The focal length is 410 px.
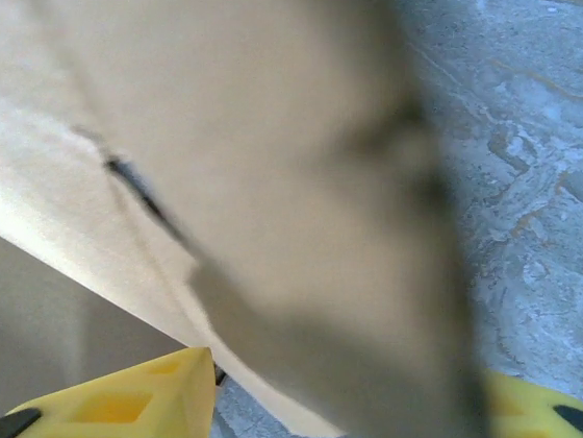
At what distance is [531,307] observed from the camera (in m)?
0.208

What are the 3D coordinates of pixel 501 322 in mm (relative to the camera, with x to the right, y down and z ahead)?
(109, 54, 210)

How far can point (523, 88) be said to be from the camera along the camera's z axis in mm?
228

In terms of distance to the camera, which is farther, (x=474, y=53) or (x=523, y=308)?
(x=474, y=53)

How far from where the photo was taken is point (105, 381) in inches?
2.93

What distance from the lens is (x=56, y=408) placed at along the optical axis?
2.59 inches

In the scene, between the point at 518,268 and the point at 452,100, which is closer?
the point at 518,268

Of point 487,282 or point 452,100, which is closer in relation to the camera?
point 487,282

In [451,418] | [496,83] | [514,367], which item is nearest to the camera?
[451,418]

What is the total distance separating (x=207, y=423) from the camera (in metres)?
0.087

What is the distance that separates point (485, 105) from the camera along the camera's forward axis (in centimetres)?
23.0

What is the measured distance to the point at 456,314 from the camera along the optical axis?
211mm

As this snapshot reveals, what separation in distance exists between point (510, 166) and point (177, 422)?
0.218 metres

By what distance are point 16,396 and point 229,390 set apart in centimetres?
11.9

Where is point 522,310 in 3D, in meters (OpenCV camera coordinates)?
(0.119, 0.047, 0.209)

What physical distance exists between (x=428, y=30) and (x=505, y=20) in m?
0.044

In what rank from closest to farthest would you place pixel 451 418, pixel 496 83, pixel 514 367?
1. pixel 451 418
2. pixel 514 367
3. pixel 496 83

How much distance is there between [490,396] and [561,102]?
0.214 metres

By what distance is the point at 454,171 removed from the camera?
8.97 inches

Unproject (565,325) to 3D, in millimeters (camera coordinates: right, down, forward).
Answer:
(138, 54, 203)

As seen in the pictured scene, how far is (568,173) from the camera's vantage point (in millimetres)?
215

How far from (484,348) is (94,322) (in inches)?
8.22
